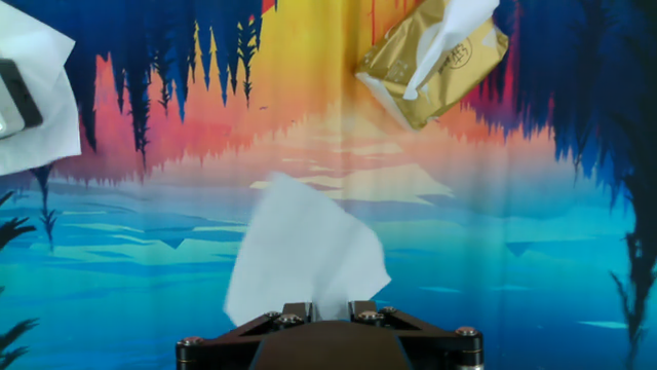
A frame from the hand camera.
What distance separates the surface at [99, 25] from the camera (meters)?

0.460 meters

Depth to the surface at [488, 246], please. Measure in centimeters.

55.3 centimeters

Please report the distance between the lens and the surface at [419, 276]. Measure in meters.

0.552 meters

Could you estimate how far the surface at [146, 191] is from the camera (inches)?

19.7 inches

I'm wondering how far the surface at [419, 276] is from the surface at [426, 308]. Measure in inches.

1.7 inches

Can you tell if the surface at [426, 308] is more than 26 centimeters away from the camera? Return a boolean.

true

